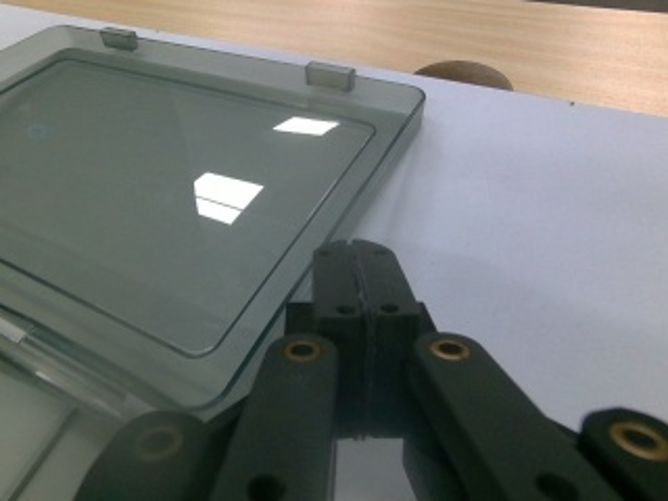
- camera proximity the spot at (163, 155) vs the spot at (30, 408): the spot at (30, 408)
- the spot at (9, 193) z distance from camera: 6.6 inches
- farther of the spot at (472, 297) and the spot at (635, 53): the spot at (635, 53)
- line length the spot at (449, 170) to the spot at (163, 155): 4.3 inches
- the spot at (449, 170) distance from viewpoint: 6.2 inches
